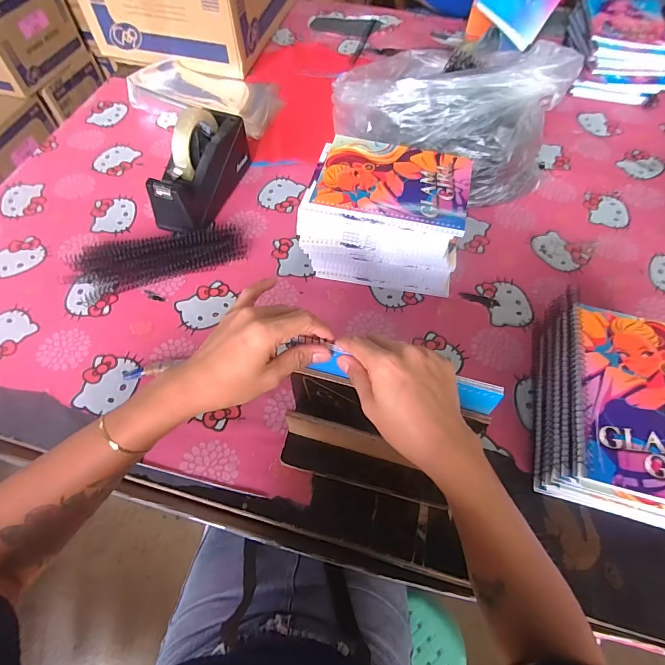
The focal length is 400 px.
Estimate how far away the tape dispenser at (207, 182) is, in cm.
61.9
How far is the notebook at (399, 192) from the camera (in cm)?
53.7
